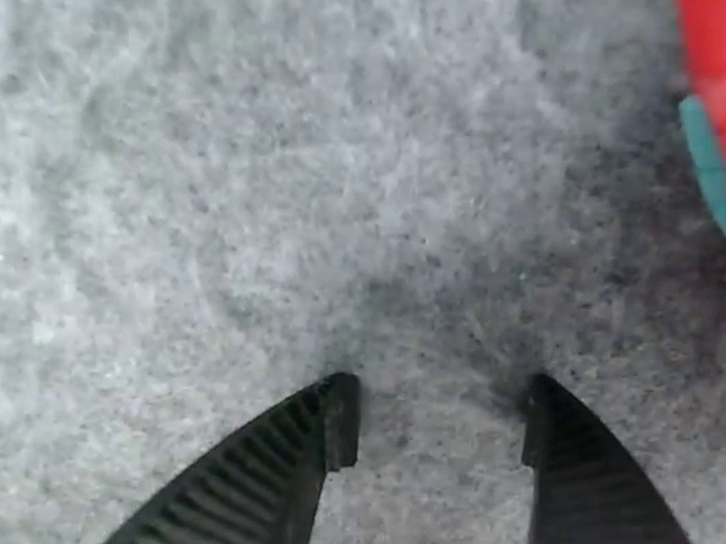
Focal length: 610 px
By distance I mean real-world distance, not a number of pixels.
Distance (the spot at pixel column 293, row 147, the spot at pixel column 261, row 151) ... 0.8cm
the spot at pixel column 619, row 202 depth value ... 14.6cm
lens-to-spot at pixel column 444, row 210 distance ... 14.7cm
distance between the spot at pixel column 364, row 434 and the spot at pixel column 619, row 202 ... 8.8cm
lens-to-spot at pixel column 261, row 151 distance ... 14.5cm
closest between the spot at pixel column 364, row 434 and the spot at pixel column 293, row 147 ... the spot at pixel column 293, row 147
